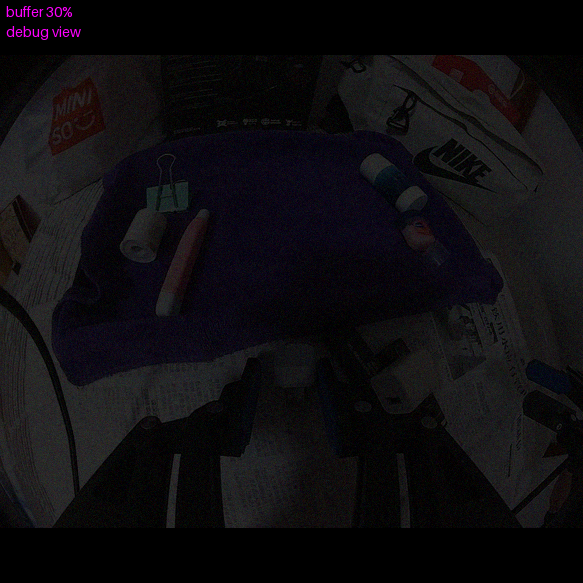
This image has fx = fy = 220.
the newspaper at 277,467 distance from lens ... 104 millimeters
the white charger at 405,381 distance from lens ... 96 millimeters
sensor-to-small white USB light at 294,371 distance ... 110 millimeters
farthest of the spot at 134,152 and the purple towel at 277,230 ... the spot at 134,152
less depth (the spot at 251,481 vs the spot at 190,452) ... the spot at 190,452
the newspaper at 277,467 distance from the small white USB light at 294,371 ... 60 millimeters
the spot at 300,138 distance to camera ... 194 millimeters
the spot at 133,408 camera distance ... 105 millimeters
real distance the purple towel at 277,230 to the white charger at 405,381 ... 135 millimeters
